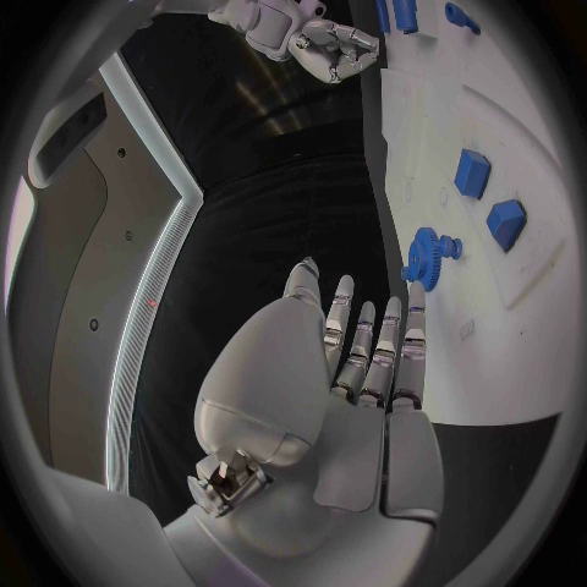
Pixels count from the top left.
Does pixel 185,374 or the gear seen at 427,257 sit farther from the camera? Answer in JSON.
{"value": "pixel 185,374"}

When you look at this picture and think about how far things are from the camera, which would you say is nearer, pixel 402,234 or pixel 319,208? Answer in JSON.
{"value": "pixel 402,234"}

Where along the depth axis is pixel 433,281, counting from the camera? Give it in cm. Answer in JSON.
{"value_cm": 11.4}

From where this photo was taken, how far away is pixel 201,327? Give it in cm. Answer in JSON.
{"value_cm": 80.0}

